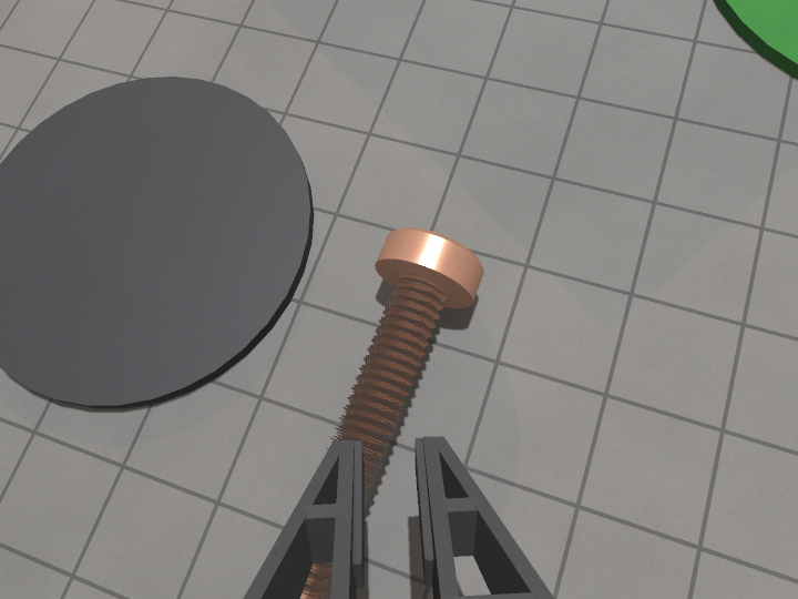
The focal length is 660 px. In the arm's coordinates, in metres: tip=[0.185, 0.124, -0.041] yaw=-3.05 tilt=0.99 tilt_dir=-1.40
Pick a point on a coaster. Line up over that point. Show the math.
Coaster: pixel (147, 241)
Spot straight below the gripper: (411, 474)
Error right in the image ≈ -0.063 m
Error up in the image ≈ 0.059 m
Image right, in the arm's axes = (cos(yaw), sin(yaw)) = (cos(-3.05), sin(-3.05)) = (-0.996, -0.091)
Image up, in the arm's axes = (-sin(yaw), cos(yaw)) = (0.091, -0.996)
Move = error right × image right + error up × image up = -0.063 × (-0.996, -0.091) + 0.059 × (0.091, -0.996) = (0.068, -0.053) m
New position = tip + move = (0.185, 0.124) + (0.068, -0.053) = (0.253, 0.071) m
Length of the move = √(0.068² + (-0.053)²) = 0.086 m
Lined up before the move (within 0.02 m)? 0.086 ≥ 0.02, so no
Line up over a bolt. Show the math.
Bolt: pixel (400, 343)
Spot straight below the gripper: (411, 474)
Error right in the image ≈ 0.000 m
Error up in the image ≈ 0.025 m
Image right, in the arm's axes = (cos(yaw), sin(yaw)) = (cos(-3.05), sin(-3.05)) = (-0.996, -0.091)
Image up, in the arm's axes = (-sin(yaw), cos(yaw)) = (0.091, -0.996)
Move = error right × image right + error up × image up = 0.000 × (-0.996, -0.091) + 0.025 × (0.091, -0.996) = (0.002, -0.025) m
New position = tip + move = (0.185, 0.124) + (0.002, -0.025) = (0.187, 0.099) m
Length of the move = √(0.002² + (-0.025)²) = 0.025 m
Lined up before the move (within 0.02 m)? 0.025 ≥ 0.02, so no
